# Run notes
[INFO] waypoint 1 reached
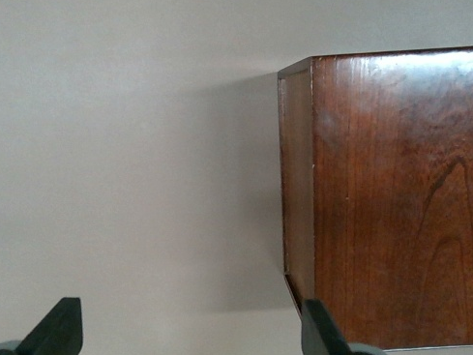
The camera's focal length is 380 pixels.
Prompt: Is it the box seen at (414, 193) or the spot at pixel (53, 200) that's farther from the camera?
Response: spot at pixel (53, 200)

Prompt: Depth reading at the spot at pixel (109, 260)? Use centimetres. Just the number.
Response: 64.1

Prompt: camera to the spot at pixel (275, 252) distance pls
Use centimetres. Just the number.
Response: 65.2

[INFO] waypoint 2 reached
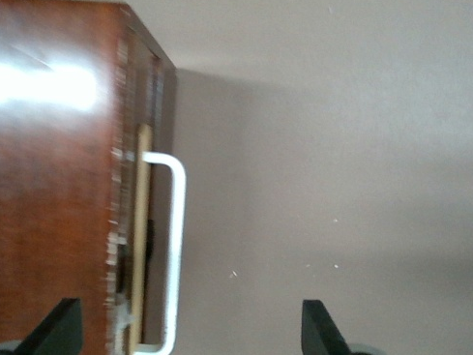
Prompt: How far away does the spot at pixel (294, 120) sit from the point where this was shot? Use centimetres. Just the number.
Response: 43.2

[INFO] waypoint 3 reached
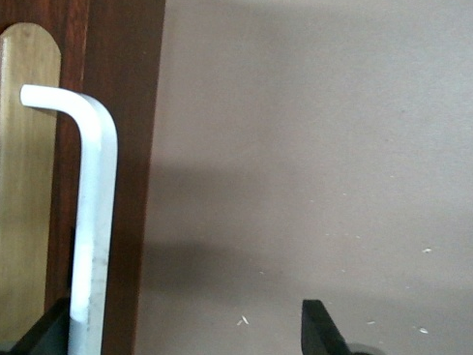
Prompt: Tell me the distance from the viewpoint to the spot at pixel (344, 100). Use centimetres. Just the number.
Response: 25.1

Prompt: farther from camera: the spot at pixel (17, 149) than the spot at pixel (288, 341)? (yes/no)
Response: no

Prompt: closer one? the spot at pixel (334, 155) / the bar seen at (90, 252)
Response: bar seen at (90, 252)

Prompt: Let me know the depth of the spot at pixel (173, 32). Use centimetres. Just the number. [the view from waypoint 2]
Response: 42.1

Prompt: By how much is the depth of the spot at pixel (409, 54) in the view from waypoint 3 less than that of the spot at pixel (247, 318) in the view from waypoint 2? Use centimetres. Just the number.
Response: 21.4

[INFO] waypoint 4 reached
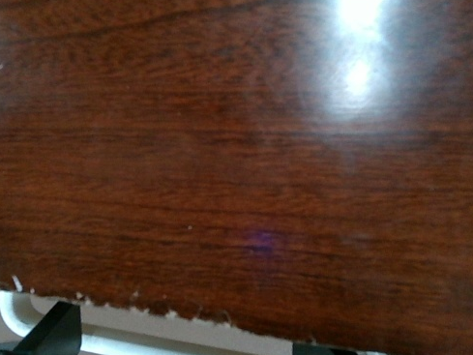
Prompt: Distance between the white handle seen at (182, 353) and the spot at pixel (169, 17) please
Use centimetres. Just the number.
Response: 13.1

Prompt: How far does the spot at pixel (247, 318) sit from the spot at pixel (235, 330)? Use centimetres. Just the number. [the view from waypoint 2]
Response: 2.1

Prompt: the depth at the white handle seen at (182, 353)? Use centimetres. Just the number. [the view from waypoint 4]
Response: 15.7

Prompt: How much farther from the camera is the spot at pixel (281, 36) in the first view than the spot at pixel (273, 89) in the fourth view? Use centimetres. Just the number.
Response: 48.1

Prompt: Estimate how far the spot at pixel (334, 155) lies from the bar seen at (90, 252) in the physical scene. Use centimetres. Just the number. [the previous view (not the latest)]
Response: 17.7

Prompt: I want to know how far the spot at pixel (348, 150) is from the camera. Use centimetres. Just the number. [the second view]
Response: 43.6

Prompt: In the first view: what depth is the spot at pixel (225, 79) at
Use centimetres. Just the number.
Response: 59.2

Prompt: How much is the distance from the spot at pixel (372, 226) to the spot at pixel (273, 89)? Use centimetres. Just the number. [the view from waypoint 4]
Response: 4.4

